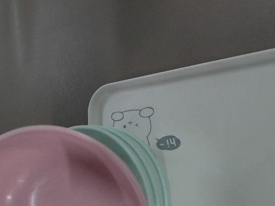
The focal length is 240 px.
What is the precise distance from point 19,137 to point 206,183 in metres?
0.18

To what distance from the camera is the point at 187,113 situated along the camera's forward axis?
268mm

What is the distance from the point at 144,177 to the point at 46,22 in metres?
0.33

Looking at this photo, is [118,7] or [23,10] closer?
[118,7]

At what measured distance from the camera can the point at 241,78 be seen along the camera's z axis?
0.812ft

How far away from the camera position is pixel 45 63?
0.39 meters

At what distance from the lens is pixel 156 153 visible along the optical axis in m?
0.28

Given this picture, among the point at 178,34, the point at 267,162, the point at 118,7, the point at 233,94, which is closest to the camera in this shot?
the point at 267,162

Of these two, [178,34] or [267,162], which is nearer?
[267,162]

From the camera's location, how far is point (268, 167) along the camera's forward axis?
0.741 ft

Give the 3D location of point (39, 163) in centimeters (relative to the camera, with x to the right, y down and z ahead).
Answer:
(-8.0, 5.0, 19.6)

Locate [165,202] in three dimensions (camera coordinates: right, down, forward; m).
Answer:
(0.023, 0.083, 0.205)

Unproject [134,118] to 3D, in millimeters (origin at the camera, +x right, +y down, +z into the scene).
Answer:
(-4, 19, 298)

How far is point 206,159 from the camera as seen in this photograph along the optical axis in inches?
9.92

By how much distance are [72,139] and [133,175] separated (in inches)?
2.20

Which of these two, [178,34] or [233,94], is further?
[178,34]

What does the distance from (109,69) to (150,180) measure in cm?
17.9

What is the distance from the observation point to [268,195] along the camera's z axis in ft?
0.73

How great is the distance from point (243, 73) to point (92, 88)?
19.2 cm

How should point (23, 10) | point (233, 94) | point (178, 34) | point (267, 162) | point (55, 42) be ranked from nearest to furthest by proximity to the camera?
point (267, 162)
point (233, 94)
point (178, 34)
point (55, 42)
point (23, 10)

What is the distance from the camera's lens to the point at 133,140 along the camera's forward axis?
223 millimetres

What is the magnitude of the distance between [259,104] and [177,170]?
0.11 m

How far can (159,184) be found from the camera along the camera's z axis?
8.15 inches
